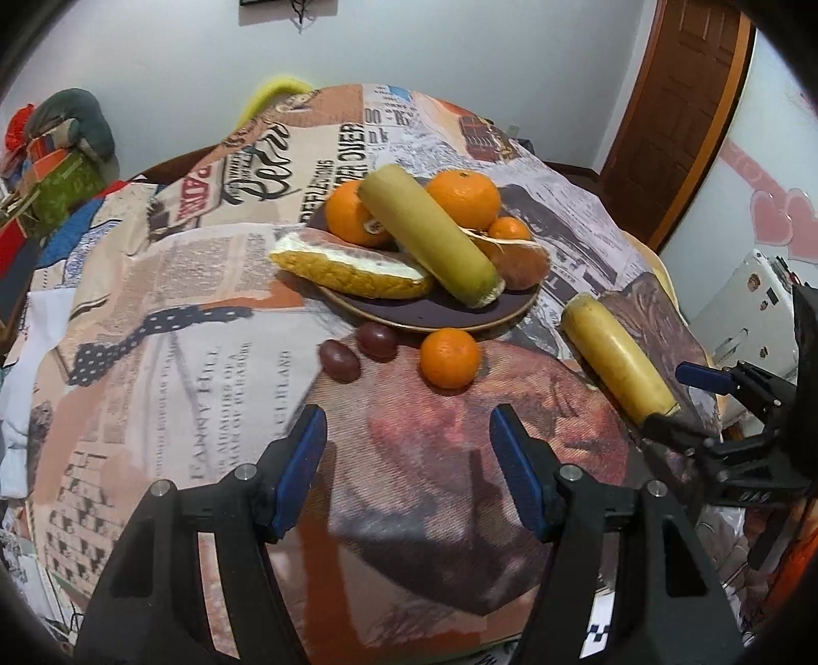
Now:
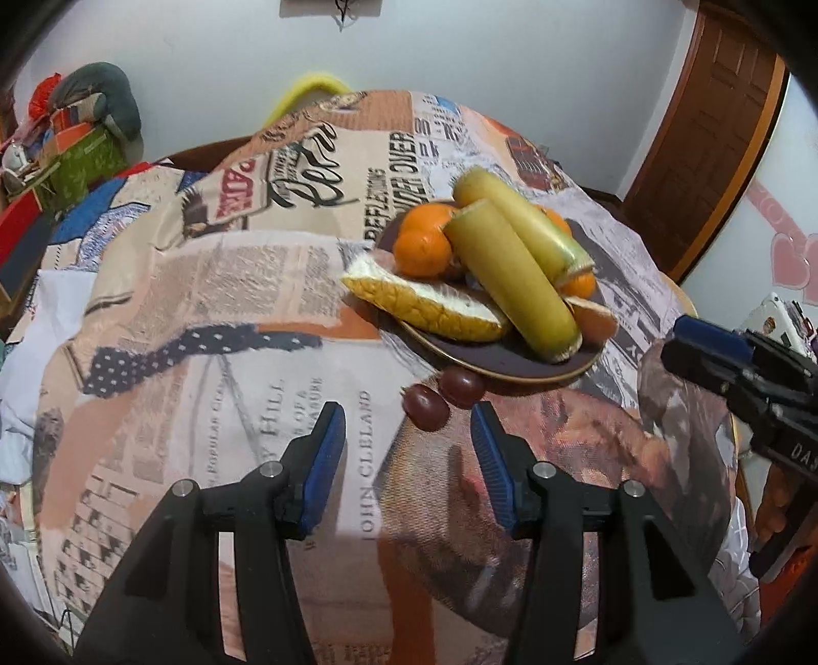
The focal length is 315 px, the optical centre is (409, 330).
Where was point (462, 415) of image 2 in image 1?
[376, 367]
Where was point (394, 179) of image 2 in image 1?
[340, 168]
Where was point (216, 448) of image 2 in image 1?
[164, 408]
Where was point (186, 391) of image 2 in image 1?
[144, 364]
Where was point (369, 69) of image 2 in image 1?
[331, 67]
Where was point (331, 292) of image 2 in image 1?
[266, 271]
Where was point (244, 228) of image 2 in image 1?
[197, 226]
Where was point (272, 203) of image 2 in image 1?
[223, 202]
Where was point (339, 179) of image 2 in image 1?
[289, 174]
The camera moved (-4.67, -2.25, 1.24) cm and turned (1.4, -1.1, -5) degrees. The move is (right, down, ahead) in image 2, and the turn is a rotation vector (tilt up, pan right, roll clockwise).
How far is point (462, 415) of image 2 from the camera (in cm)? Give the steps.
In image 1: (376, 367)
Lens distortion: small
Corrected for the turn = (376, 367) rotated by (-1.4, 1.1, 5) degrees = (379, 372)
Disparity in x = 379 − 462 = -83 px
Pixels from centre = 379 − 409 = -30 px
Depth = (focal length × move right − pixels from centre × move ahead) ÷ disparity = (315 × (-4.67) − (-30) × 1.24) ÷ (-83) = (-1471.05 − (-37.2)) ÷ (-83) = -1433.85 ÷ (-83) = 17.3 cm
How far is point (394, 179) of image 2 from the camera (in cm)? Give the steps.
In image 1: (340, 168)
Lens distortion: too large to triangulate
Depth by eye ≈ 37.3 cm
